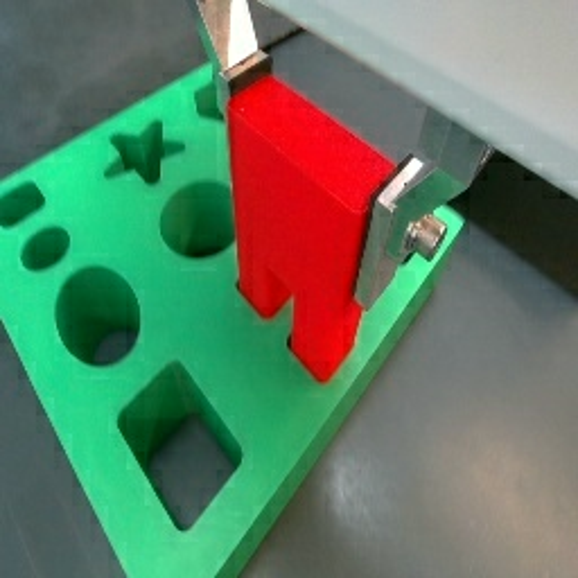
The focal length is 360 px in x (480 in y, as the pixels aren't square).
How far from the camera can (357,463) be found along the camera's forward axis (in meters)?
0.200

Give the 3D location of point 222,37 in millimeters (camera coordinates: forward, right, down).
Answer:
(128, -22, -70)

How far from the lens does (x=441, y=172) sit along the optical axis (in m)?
0.090

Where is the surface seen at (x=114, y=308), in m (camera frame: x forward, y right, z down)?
(0.220, -0.105, 0.008)

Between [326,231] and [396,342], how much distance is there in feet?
0.428

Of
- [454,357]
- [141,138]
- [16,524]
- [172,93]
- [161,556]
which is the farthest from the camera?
[172,93]

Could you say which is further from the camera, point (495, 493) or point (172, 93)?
point (172, 93)

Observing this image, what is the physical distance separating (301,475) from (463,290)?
0.540 feet

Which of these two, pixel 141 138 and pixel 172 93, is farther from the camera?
pixel 172 93

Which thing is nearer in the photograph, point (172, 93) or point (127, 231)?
point (127, 231)

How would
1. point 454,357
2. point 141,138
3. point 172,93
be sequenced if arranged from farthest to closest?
point 172,93 → point 141,138 → point 454,357

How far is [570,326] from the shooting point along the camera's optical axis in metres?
0.248

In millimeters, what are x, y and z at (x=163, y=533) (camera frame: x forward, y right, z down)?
(137, -46, 71)

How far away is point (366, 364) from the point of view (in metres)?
0.177

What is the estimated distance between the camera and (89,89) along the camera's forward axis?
0.319m

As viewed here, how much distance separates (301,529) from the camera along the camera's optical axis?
184mm

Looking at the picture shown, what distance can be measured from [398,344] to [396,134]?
0.186m

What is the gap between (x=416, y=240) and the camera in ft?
0.357

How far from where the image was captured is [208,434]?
0.205 meters

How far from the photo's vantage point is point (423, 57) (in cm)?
6.6

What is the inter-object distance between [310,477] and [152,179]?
8.02 inches

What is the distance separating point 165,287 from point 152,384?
0.042 meters

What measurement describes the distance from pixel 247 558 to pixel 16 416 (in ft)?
0.499
